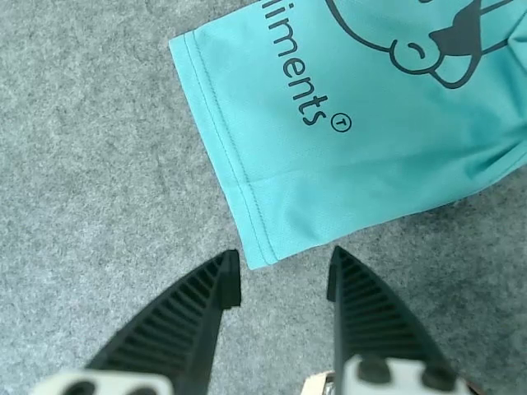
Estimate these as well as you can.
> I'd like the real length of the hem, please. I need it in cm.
14.1
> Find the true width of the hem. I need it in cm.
1.7
